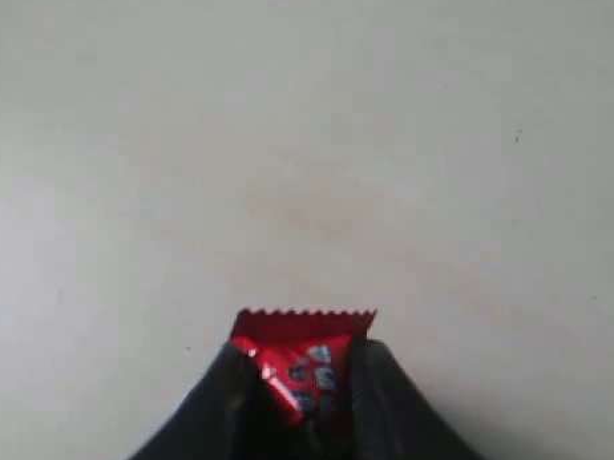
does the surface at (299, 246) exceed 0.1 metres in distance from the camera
yes

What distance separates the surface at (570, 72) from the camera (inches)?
10.2 inches

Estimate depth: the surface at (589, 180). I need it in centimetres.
24.2 centimetres

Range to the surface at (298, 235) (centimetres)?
24.2 centimetres

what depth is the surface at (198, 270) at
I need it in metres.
0.239 metres

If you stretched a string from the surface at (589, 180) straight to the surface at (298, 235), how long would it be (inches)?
4.3 inches

